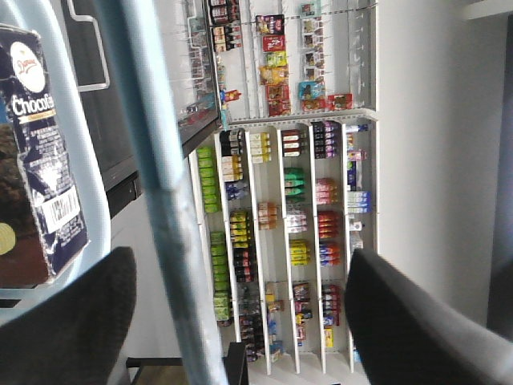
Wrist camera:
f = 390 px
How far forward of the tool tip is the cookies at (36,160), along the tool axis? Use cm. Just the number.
8.2
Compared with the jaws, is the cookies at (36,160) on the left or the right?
left
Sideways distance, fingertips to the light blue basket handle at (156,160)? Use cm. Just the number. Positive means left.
1.8
